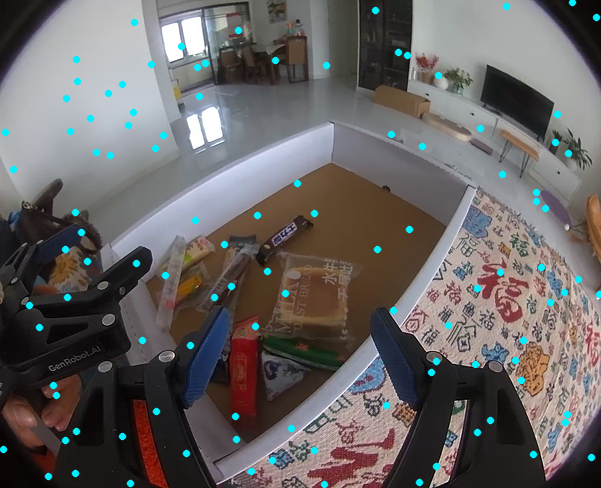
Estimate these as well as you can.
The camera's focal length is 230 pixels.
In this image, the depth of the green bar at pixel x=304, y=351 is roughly 219 millimetres.
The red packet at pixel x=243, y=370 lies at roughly 204 millimetres from the camera.
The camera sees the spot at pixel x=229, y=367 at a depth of 210 millimetres.
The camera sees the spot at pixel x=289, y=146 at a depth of 360 millimetres.
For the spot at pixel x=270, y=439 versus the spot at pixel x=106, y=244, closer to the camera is the spot at pixel x=270, y=439.
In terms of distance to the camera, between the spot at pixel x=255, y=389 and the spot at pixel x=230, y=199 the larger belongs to the spot at pixel x=230, y=199.
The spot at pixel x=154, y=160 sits 1454 millimetres from the camera.
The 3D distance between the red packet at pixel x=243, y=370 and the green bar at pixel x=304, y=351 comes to 65 millimetres.
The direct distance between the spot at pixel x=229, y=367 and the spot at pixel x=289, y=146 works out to 334 millimetres.
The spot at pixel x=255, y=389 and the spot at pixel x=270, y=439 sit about 91 millimetres from each other.
